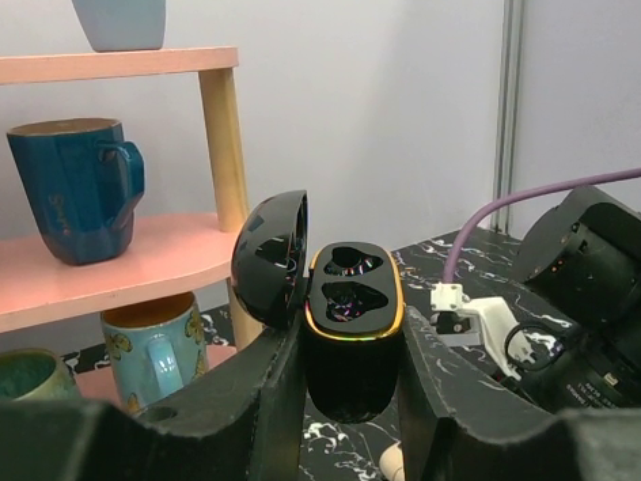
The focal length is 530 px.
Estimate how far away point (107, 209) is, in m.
0.425
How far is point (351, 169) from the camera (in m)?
0.857
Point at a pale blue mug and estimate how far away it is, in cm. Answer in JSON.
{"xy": [155, 337], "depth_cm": 44.4}
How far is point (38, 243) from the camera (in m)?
0.490
